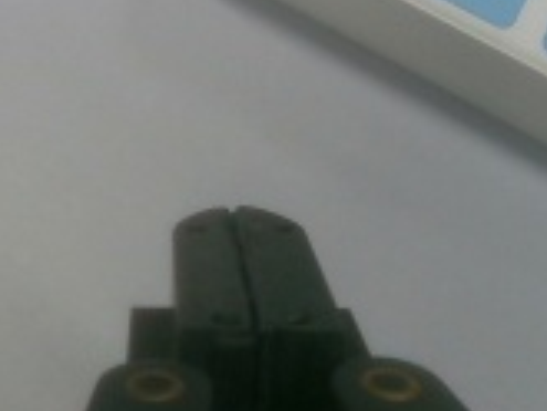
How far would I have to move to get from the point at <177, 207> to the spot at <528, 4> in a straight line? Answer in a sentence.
As the crow flies, the point at <177, 207> to the spot at <528, 4> is 0.101 metres.

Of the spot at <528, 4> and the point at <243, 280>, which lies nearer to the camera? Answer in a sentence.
In the comparison between the spot at <528, 4> and the point at <243, 280>, the closer to the camera is the point at <243, 280>.

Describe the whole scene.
The view looks onto a plain, pale grey-white surface that is mostly empty. A black gripper with its two fingers together and brass-coloured rings at its base enters from the bottom edge. Part of a white object with light blue patches is visible in the top right corner, and the image is slightly blurry.

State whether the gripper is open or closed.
Closed, or very nearly so.

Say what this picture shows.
A black gripper points over a plain pale grey-white surface, with part of a white object with blue patches in the top right corner.

